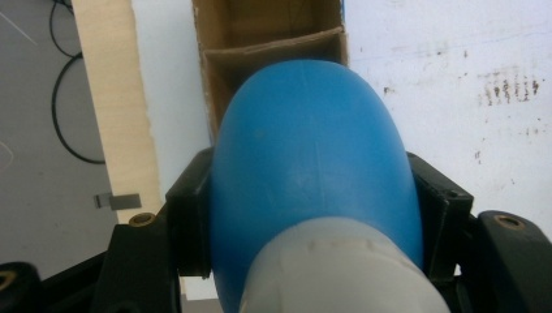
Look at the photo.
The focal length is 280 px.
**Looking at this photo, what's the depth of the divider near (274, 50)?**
19.7 centimetres

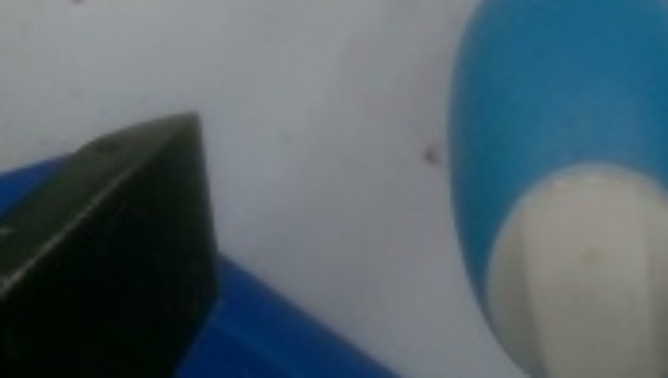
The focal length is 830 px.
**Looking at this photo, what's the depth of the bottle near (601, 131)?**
13.0 centimetres

